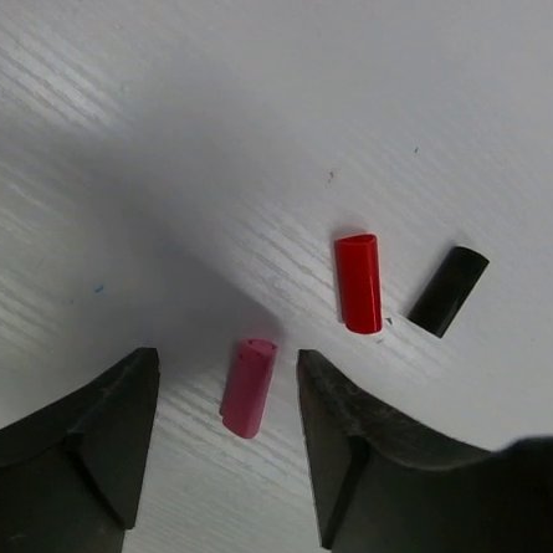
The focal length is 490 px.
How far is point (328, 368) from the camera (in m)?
0.122
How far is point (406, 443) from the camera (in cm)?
7.6
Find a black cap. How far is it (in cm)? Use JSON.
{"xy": [449, 290], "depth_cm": 16.0}
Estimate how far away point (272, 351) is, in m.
0.155
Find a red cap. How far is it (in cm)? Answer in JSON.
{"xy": [358, 282], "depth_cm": 15.2}
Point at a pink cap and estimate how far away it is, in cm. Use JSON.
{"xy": [249, 388], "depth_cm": 15.6}
